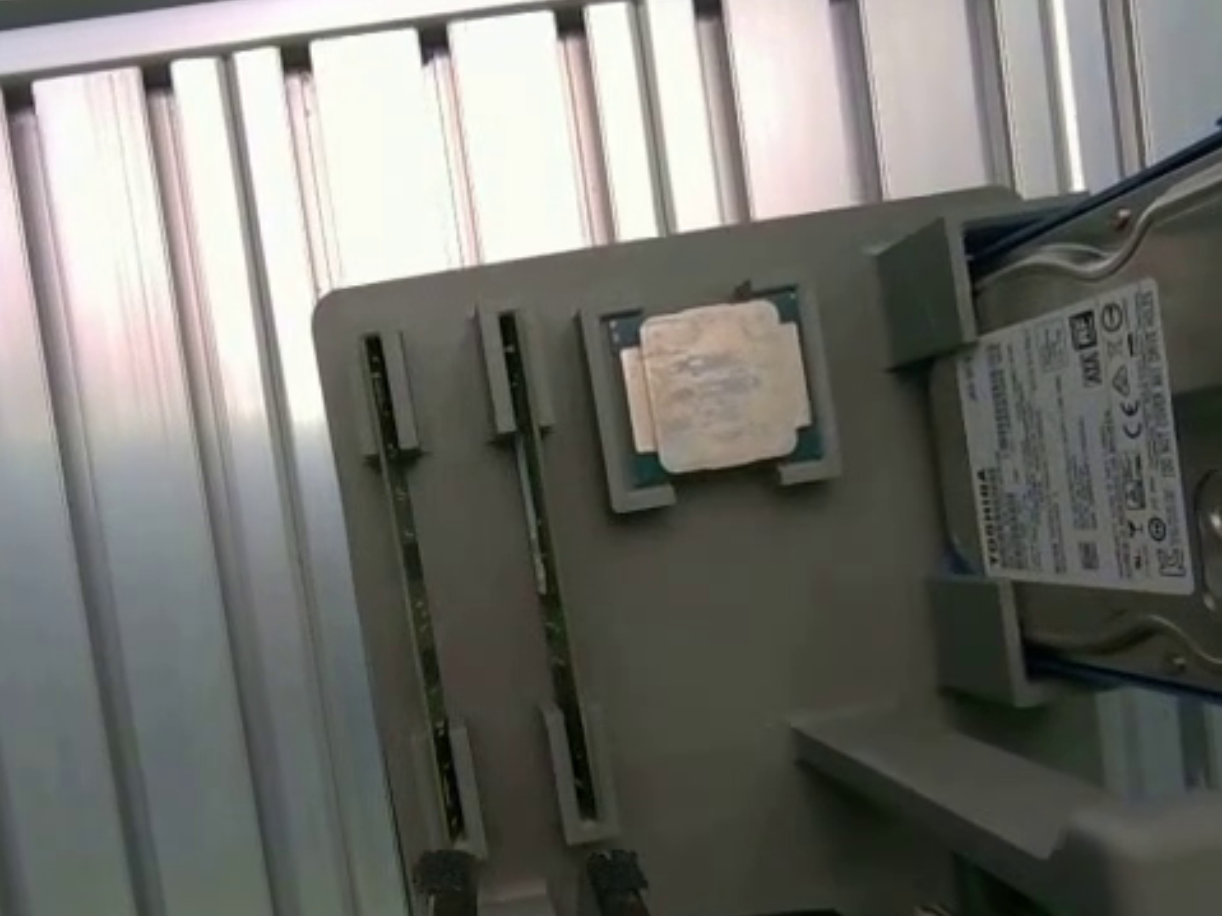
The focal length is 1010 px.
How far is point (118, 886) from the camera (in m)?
0.293
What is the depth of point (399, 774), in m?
0.288
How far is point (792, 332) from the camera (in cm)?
27.1
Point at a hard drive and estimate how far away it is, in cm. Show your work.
Location: (1108, 422)
Opposite edges: (1105, 200), (1105, 672)
Apparent size = 672 - 200 = 472 px
Actual size ~ 10.3 cm
Depth = focal length * actual size / apparent size = 1010 * 10.3 / 472 = 22.0 cm
